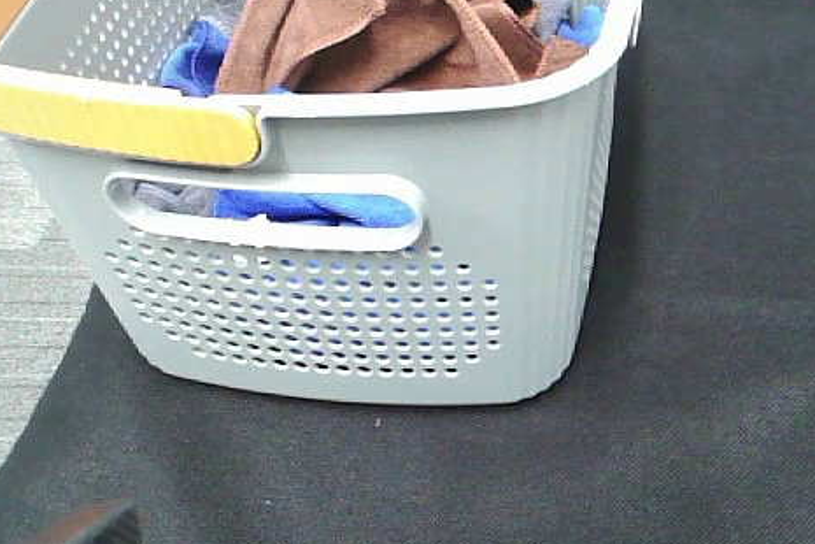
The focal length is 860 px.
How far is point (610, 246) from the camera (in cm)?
49.7
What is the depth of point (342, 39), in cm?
43.8
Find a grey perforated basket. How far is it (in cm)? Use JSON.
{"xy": [361, 283], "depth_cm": 35.4}
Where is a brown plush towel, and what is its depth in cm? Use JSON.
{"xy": [382, 20], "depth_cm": 45.3}
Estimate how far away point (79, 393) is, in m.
0.45
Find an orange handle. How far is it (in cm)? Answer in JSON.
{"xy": [85, 100], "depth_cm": 29.2}
